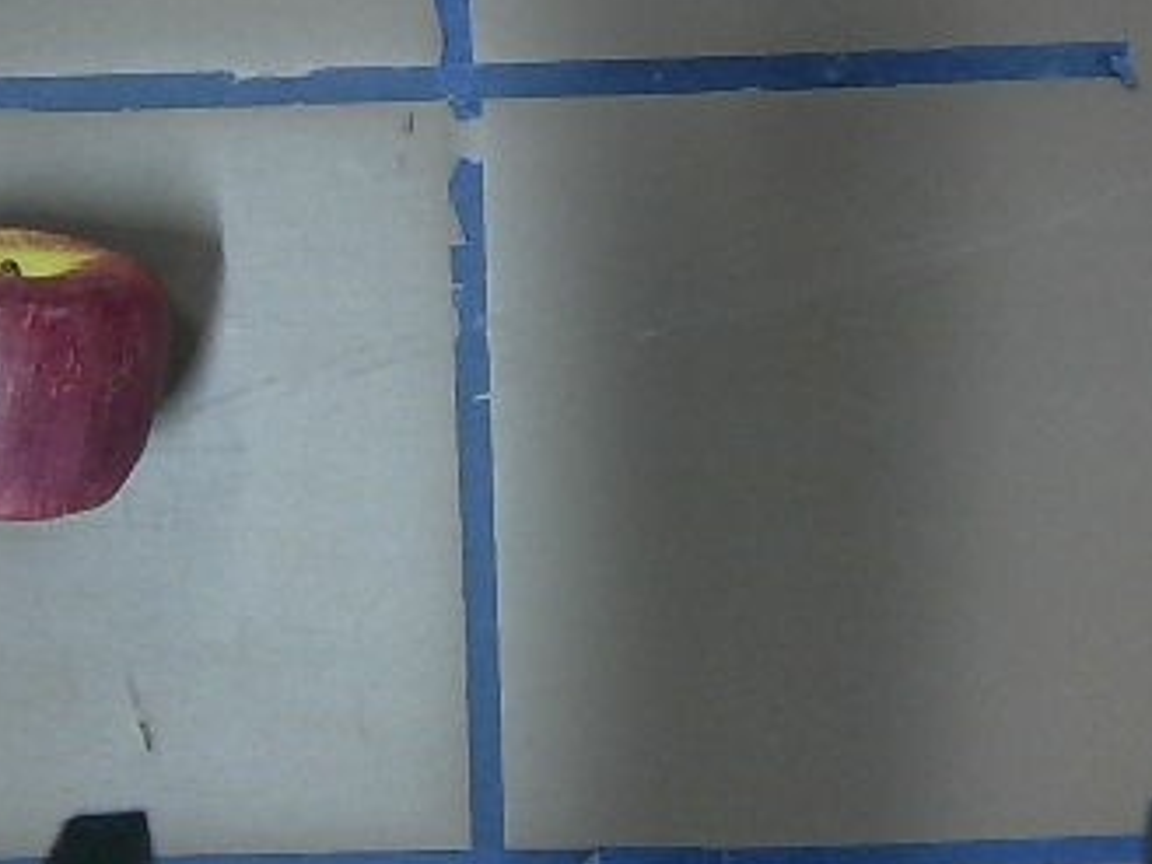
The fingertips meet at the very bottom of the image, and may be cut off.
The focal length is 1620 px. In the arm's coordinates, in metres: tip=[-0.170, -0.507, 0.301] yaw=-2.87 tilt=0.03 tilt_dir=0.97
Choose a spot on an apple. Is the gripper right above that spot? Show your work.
Apple: at (19, 355)
Going straight down, the gripper lands at: (586, 318)
Error right in the picture ≈ -0.141 m
Error up in the picture ≈ 0.005 m, ignoring height (the point only appears below the landing spot because of the viewpoint)
Picture right, in the arm's axes = (cos(yaw), sin(yaw)) = (cos(-2.87), sin(-2.87)) = (-0.963, -0.268)
Picture up, in the arm's axes = (-sin(yaw), cos(yaw)) = (0.268, -0.963)
Move = error right × picture right + error up × picture up = -0.141 × (-0.963, -0.268) + 0.005 × (0.268, -0.963) = (0.137, 0.033) m
New position = tip + move = (-0.170, -0.507) + (0.137, 0.033) = (-0.033, -0.474) m
Distance to move = √(0.137² + 0.033²) = 0.141 m
Lined up (within 0.02 m)? 0.141 ≥ 0.02, so no
